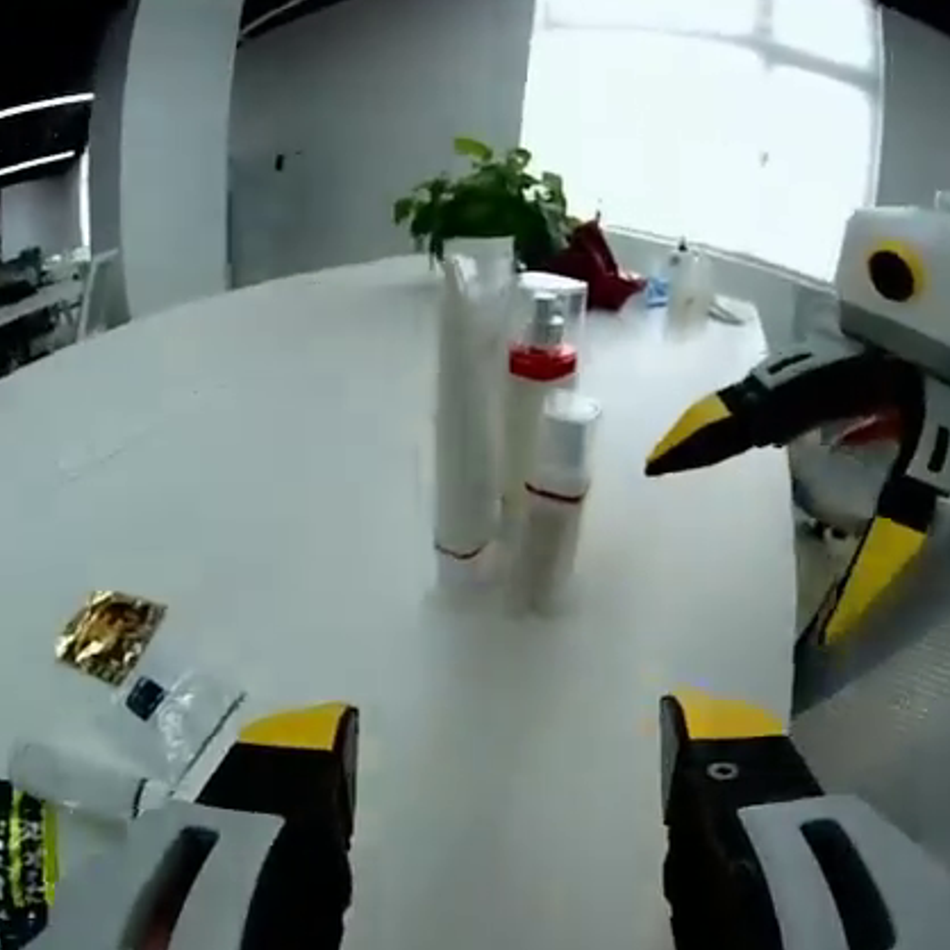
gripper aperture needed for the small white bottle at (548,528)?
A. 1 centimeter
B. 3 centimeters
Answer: B
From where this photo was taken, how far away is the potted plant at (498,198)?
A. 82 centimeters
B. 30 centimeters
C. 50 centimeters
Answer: A
